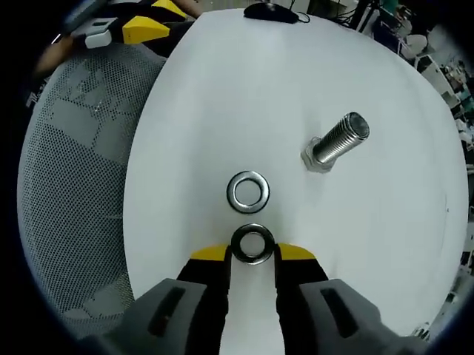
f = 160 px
breadth of the washer at (254, 177) ... 4 cm
the washer at (254, 177) depth (from camera) ... 13 cm
